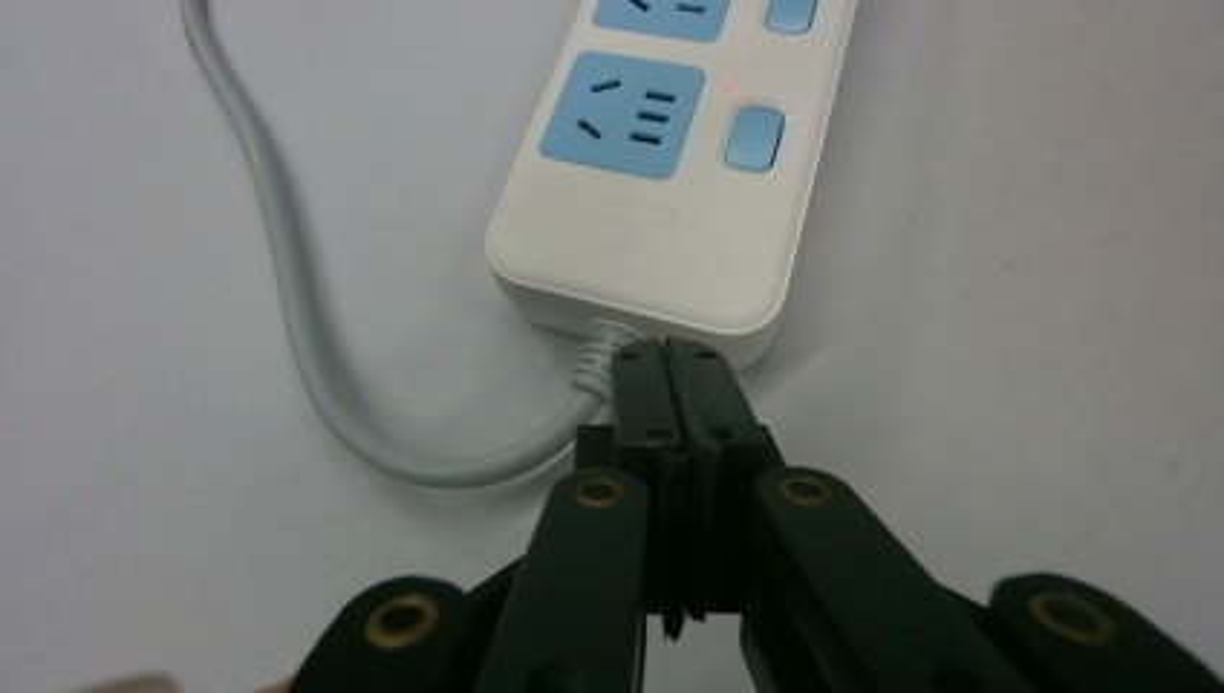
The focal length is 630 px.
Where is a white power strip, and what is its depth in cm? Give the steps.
Position in the image: (648, 223)
Edges: (533, 123), (811, 191)
Apparent span = √((811 - 533)² + (191 - 123)²) = 286 px
True span ≈ 6.9 cm
Distance = focal length · true span / apparent span = 630 · 6.9 / 286 = 15.2 cm
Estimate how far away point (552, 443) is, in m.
0.140
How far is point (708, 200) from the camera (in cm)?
14.4
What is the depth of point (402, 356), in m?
0.171
